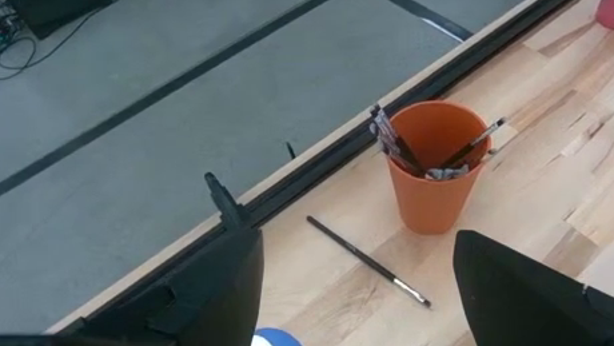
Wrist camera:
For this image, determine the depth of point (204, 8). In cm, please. 231.4 centimeters.
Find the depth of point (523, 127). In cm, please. 44.9 centimeters.
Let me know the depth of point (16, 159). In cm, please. 187.2 centimeters.
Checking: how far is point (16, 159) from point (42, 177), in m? 0.194 meters.
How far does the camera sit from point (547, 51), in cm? 50.6 centimeters.
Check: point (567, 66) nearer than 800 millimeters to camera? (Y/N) Y.
